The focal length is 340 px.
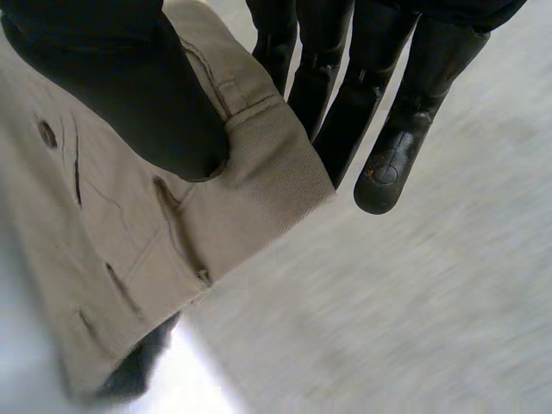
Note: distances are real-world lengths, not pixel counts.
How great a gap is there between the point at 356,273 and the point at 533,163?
11.19 inches

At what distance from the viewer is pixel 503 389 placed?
0.442 meters

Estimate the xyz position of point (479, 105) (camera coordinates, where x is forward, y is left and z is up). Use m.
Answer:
(0.480, -0.294, 0.140)

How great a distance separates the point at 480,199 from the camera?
1.536 feet

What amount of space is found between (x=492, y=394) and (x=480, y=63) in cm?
45.6

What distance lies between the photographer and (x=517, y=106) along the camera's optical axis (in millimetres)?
470

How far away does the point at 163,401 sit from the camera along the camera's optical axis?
0.403 m

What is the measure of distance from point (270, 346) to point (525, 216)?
15.77 inches

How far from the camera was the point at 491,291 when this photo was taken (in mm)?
455

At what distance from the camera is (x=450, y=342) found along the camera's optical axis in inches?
18.08

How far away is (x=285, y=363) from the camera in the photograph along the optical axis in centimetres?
49.8

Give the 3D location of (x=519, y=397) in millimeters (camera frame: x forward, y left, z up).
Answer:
(438, -321, -251)

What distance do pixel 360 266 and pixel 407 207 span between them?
0.355 ft

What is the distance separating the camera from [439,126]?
487 millimetres

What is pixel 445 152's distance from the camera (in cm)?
48.3

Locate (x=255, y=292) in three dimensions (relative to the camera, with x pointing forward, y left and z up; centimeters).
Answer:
(51.6, 2.6, -13.4)

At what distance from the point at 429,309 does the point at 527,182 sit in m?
0.218

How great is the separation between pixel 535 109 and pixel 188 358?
60.1 centimetres
